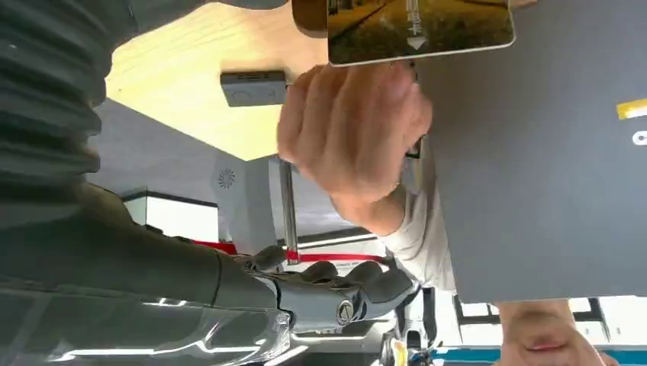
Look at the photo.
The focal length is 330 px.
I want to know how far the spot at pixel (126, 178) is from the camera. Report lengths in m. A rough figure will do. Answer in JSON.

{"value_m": 2.73}

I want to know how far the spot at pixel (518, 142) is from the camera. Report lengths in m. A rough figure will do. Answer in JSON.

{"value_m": 0.28}

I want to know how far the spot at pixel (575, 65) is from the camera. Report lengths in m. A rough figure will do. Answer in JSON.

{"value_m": 0.27}

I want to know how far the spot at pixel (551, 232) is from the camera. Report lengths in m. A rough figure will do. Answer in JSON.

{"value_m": 0.27}

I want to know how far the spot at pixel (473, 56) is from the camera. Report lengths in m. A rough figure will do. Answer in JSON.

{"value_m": 0.30}

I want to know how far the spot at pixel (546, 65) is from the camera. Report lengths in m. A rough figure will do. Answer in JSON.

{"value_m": 0.28}

